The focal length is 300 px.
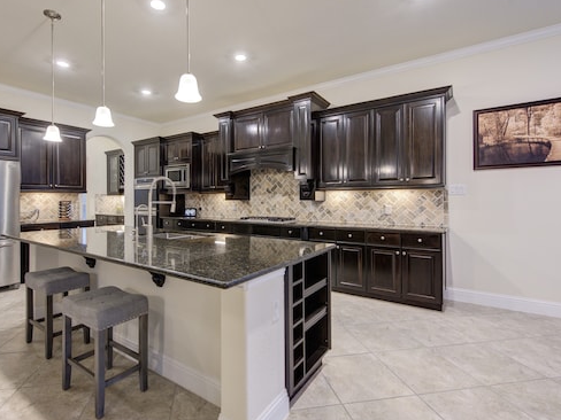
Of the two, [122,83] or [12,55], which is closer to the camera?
[12,55]

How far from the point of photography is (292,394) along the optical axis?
186 centimetres

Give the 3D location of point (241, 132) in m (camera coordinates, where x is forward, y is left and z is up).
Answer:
(4.78, 0.64, 1.26)

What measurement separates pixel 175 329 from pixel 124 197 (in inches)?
208

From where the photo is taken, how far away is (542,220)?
3.43 meters

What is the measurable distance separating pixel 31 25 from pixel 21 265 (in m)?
3.17

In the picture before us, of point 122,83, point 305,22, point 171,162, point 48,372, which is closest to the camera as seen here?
point 48,372

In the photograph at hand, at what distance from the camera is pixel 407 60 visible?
3903 millimetres

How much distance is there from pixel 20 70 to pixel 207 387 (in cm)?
457

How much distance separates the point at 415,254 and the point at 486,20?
8.00 ft

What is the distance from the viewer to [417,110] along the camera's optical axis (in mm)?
3635

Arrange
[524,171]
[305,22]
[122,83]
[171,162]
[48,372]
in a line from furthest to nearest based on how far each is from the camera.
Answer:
[171,162]
[122,83]
[524,171]
[305,22]
[48,372]

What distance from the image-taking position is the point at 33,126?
423 cm

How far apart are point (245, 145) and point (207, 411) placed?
3.71 metres

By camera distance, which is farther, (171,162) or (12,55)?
(171,162)

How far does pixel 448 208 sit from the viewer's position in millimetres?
3851

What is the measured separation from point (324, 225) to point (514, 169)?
213 cm

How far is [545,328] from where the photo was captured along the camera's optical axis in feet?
10.2

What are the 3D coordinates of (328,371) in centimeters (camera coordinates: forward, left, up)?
(226, -33, -115)

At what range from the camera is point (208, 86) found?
4486mm

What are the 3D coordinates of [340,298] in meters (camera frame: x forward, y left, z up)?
(3.81, -0.71, -1.08)

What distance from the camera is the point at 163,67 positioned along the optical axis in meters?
3.78

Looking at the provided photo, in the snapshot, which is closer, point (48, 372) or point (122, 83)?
point (48, 372)
